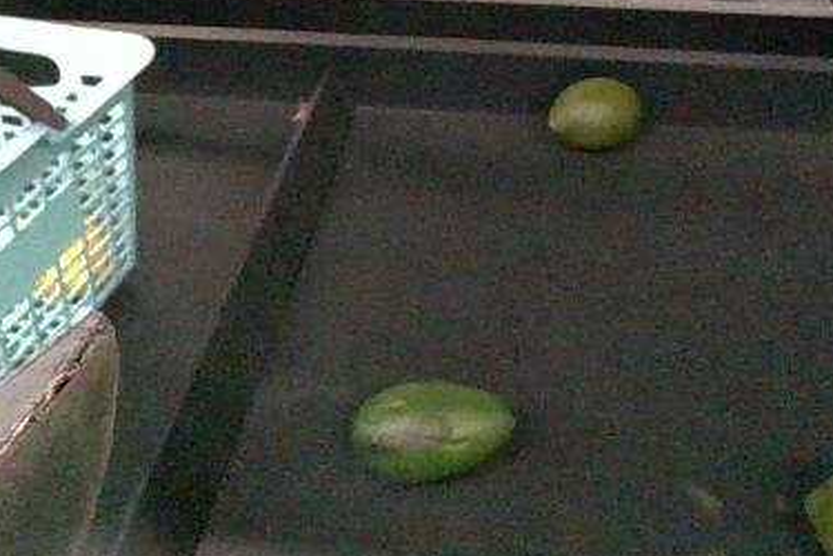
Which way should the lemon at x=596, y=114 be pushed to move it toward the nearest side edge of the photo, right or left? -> Right
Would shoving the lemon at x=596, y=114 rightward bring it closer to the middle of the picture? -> No
